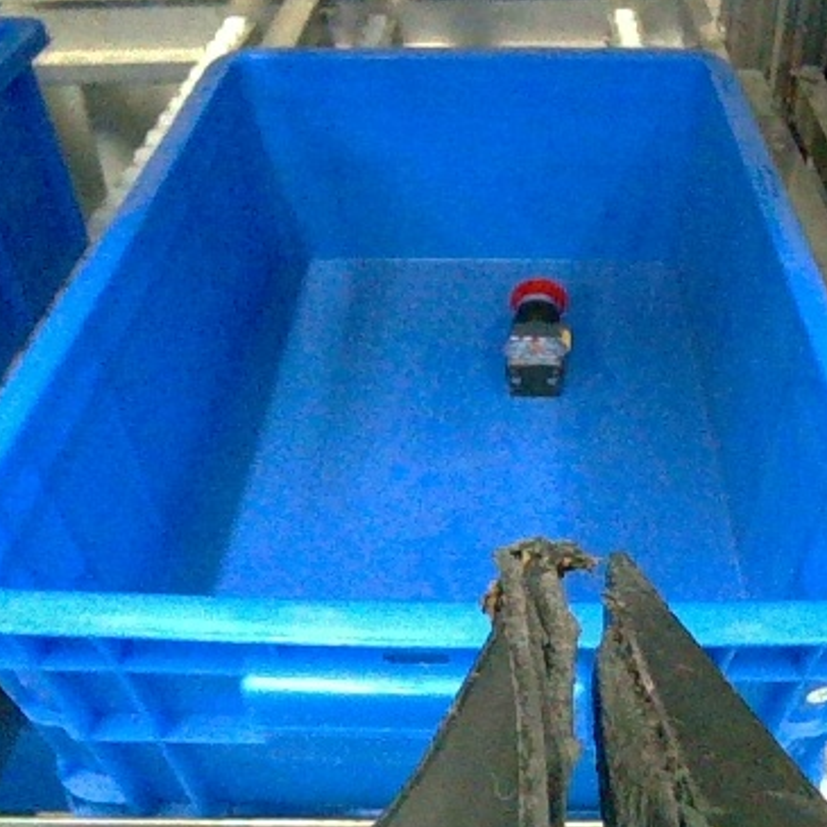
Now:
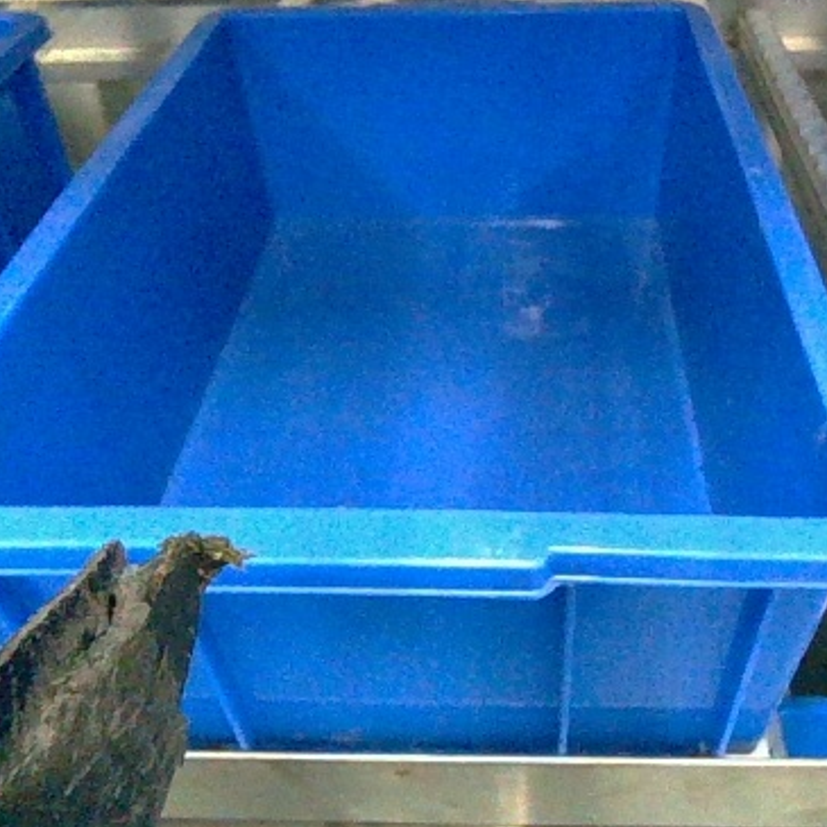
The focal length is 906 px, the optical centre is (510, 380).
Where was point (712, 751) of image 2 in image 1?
hidden
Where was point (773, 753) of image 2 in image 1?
hidden
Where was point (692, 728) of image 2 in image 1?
hidden
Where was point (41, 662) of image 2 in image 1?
on the gripper
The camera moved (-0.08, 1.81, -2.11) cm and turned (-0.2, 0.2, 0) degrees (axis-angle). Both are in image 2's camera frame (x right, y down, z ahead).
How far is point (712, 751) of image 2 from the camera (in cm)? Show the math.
Match in image 1: hidden, so can't triangulate
Depth by eye ≈ 37.9 cm
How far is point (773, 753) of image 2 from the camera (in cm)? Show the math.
Match in image 1: hidden, so can't triangulate
Depth by eye ≈ 38.7 cm
